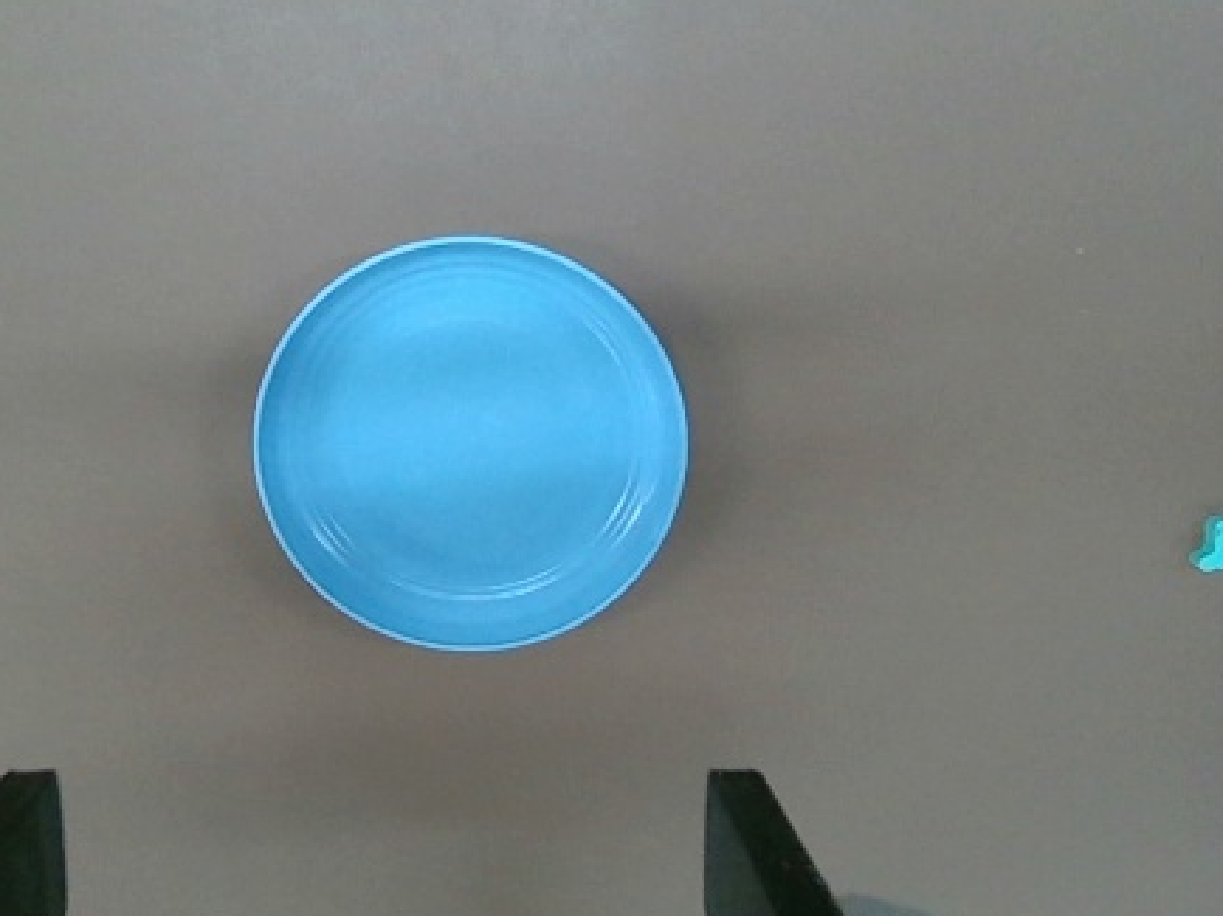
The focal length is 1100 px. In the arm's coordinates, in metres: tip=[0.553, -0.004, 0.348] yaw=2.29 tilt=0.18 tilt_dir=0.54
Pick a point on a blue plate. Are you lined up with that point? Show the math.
Blue plate: pixel (469, 418)
Where the gripper would land: (457, 319)
Gap right in the picture ≈ 0.005 m
Gap up in the picture ≈ -0.047 m
Picture right, in the arm's axes = (cos(yaw), sin(yaw)) = (cos(2.29), sin(2.29)) = (-0.659, 0.752)
Picture up, in the arm's axes = (-sin(yaw), cos(yaw)) = (-0.752, -0.659)
Move = gap right × picture right + gap up × picture up = 0.005 × (-0.659, 0.752) + (-0.047) × (-0.752, -0.659) = (0.032, 0.035) m
Goal = tip + move = (0.553, -0.004) + (0.032, 0.035) = (0.585, 0.031) m
Distance to move = √(0.032² + 0.035²) = 0.047 m
Lined up (within 0.02 m)? 0.047 ≥ 0.02, so no
